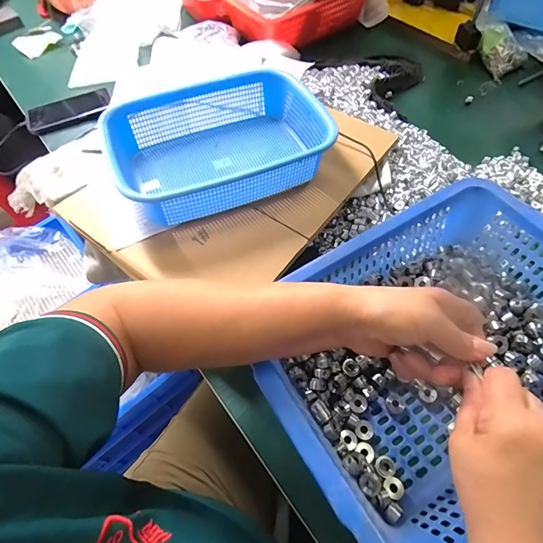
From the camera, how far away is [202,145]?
1.791 ft

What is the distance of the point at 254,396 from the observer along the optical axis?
0.42m

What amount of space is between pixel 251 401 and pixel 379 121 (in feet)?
1.67

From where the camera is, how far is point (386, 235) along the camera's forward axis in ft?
1.34

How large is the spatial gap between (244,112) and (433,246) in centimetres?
35.1

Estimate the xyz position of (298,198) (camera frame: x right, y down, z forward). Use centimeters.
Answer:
(3.8, -10.2, 50.4)

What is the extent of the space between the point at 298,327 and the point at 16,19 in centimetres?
114.2

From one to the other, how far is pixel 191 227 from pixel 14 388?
0.30 meters

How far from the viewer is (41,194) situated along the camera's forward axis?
567 millimetres

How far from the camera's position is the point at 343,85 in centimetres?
69.0

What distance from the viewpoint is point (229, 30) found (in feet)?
2.41

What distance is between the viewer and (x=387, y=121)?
2.067 ft

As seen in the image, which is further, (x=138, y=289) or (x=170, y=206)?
(x=170, y=206)

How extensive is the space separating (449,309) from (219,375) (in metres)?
0.27

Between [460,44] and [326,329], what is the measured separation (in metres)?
0.76

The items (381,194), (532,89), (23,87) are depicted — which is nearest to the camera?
(381,194)

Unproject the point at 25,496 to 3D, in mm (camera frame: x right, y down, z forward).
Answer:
(-120, 110, 177)

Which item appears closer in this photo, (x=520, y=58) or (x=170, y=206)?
(x=170, y=206)

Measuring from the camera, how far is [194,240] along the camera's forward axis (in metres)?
0.46

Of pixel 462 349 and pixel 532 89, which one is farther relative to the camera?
pixel 532 89

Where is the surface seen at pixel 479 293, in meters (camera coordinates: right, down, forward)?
(0.237, 0.025, 0.410)

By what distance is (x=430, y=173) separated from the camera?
554 mm

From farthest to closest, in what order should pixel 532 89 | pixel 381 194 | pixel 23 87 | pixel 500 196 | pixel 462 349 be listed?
pixel 23 87 → pixel 532 89 → pixel 381 194 → pixel 500 196 → pixel 462 349
